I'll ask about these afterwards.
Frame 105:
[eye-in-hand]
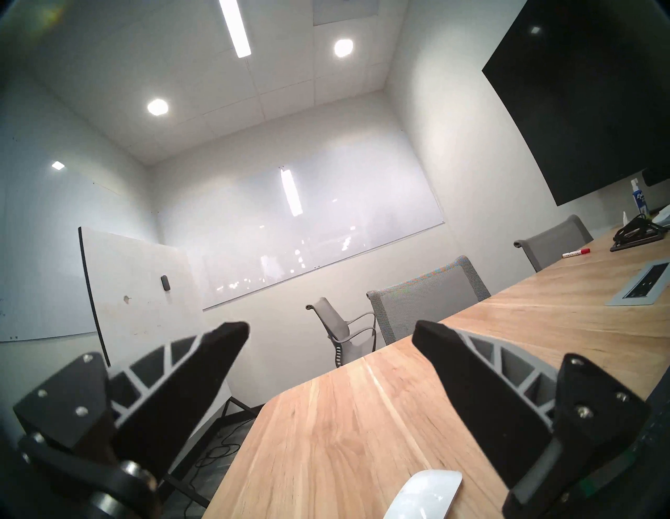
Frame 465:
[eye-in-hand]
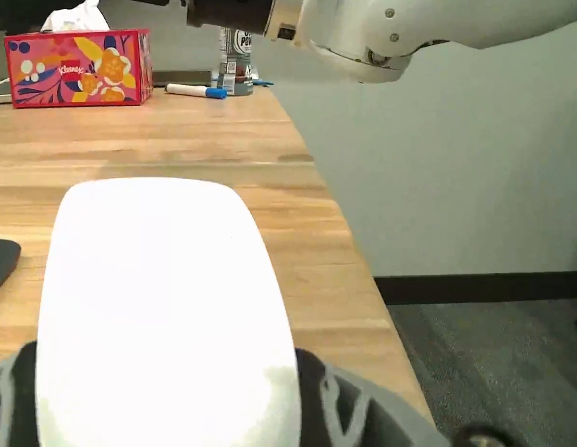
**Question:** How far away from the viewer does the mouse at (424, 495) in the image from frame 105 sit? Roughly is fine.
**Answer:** 0.2 m

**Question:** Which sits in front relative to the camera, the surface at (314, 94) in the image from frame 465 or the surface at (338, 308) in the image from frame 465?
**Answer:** the surface at (338, 308) in the image from frame 465

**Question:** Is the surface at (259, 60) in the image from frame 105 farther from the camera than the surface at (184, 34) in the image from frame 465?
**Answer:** yes

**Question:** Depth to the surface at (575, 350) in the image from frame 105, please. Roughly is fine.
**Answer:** 0.3 m

